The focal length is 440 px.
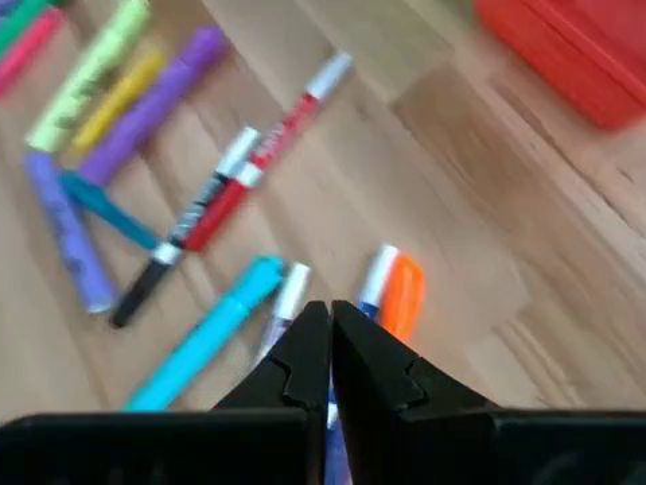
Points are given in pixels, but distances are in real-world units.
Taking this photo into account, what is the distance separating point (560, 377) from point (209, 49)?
0.249 meters

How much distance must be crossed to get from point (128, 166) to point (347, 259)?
155mm

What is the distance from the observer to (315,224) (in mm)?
232

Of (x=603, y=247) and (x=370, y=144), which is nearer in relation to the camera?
(x=603, y=247)

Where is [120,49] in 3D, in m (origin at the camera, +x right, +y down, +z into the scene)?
(-0.135, -0.128, 0.280)

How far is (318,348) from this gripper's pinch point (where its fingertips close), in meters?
0.032

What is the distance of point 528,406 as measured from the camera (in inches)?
7.85

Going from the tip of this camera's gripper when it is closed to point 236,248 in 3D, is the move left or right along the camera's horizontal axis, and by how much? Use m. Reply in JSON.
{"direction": "left", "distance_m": 0.051}

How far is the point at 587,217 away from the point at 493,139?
0.178 feet

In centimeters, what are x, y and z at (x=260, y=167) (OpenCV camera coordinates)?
(-3.5, -4.1, 23.8)

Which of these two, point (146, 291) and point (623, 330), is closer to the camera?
point (623, 330)

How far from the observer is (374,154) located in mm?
231

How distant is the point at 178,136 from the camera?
0.265m

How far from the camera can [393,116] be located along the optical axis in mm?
232

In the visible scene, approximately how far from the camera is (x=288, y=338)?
0.269 ft

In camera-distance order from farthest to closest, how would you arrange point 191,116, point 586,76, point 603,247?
point 191,116 > point 603,247 > point 586,76

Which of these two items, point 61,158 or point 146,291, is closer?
point 146,291

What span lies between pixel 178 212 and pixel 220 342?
84mm

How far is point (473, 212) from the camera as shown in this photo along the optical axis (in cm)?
21.3

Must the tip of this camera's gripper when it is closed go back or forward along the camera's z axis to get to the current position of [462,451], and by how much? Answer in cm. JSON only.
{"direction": "back", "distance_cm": 6.8}

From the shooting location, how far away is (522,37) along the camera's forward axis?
7.75 inches

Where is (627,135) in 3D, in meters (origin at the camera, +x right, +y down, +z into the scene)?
(0.134, -0.047, 0.203)

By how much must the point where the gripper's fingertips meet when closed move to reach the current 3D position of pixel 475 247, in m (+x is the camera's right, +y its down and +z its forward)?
(0.069, -0.017, 0.101)

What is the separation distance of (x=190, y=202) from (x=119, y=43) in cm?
12.3

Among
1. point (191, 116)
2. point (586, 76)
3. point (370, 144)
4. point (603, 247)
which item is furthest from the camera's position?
point (191, 116)

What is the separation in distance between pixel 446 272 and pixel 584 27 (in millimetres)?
131

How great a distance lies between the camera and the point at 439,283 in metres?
0.211
